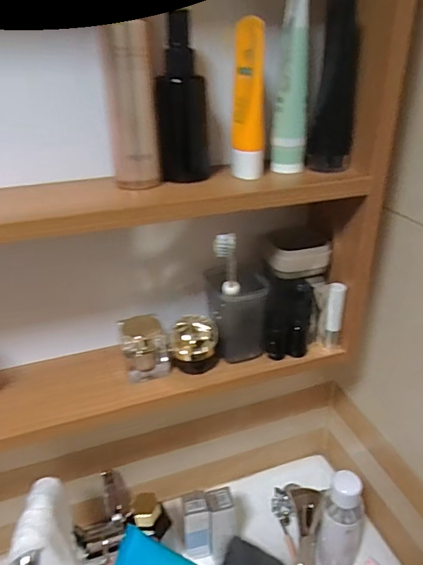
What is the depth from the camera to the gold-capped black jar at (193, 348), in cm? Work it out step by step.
Edge pixels: (193, 315), (193, 374)
Physical size across the line of sight ≈ 6.2 cm
Size in the image = 374 − 315 = 59 px
Focal length ≈ 440 px
Distance from the camera = focal length × physical size ÷ size in the image = 440 × 6.2 ÷ 59 = 46.2 cm
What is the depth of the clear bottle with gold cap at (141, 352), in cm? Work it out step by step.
Edge pixels: (138, 315), (151, 379)
Physical size across the line of sight ≈ 6.8 cm
Size in the image = √((151 − 138)² + (379 − 315)²) = 65 px
Distance from the camera = focal length × physical size ÷ size in the image = 440 × 6.8 ÷ 65 = 46.0 cm
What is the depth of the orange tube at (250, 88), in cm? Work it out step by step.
Edge pixels: (248, 15), (247, 180)
Physical size across the line of sight ≈ 14.4 cm
Size in the image = √((248 − 247)² + (180 − 15)²) = 165 px
Distance from the camera = focal length × physical size ÷ size in the image = 440 × 14.4 ÷ 165 = 38.4 cm
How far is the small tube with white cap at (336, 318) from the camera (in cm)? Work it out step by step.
Edge pixels: (338, 282), (329, 347)
Physical size across the line of sight ≈ 7.2 cm
Size in the image = √((338 − 329)² + (347 − 282)²) = 66 px
Distance from the camera = focal length × physical size ÷ size in the image = 440 × 7.2 ÷ 66 = 48.0 cm
